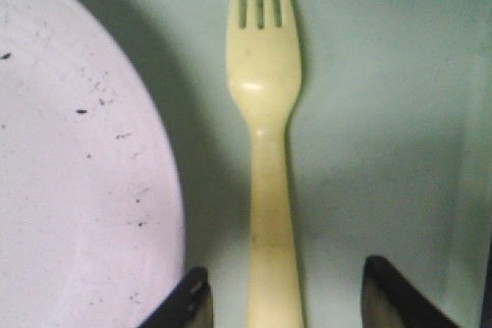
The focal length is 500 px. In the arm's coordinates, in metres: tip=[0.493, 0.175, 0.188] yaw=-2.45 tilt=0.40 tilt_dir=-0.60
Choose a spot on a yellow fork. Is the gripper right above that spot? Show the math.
Yellow fork: pixel (267, 196)
Where the gripper would land: (314, 255)
Error right in the picture ≈ -0.016 m
Error up in the picture ≈ 0.022 m
Picture right, in the arm's axes = (cos(yaw), sin(yaw)) = (cos(-2.45), sin(-2.45)) = (-0.770, -0.638)
Picture up, in the arm's axes = (-sin(yaw), cos(yaw)) = (0.638, -0.770)
Move = error right * picture right + error up * picture up = -0.016 * (-0.770, -0.638) + 0.022 * (0.638, -0.770) = (0.026, -0.007) m
Target = tip + move = (0.493, 0.175) + (0.026, -0.007) = (0.519, 0.168) m
Distance to move = sqrt(0.026^2 + (-0.007)^2) = 0.027 m
Lined up (within 0.02 m)? 0.027 >= 0.02, so no
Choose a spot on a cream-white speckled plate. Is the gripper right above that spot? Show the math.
Cream-white speckled plate: pixel (52, 196)
Where the gripper would land: (314, 255)
Error right in the picture ≈ -0.093 m
Error up in the picture ≈ 0.025 m
Picture right, in the arm's axes = (cos(yaw), sin(yaw)) = (cos(-2.45), sin(-2.45)) = (-0.770, -0.638)
Picture up, in the arm's axes = (-sin(yaw), cos(yaw)) = (0.638, -0.770)
Move = error right * picture right + error up * picture up = -0.093 * (-0.770, -0.638) + 0.025 * (0.638, -0.770) = (0.088, 0.040) m
Target = tip + move = (0.493, 0.175) + (0.088, 0.040) = (0.581, 0.215) m
Distance to move = sqrt(0.088^2 + 0.040^2) = 0.097 m
Lined up (within 0.02 m)? 0.097 >= 0.02, so no
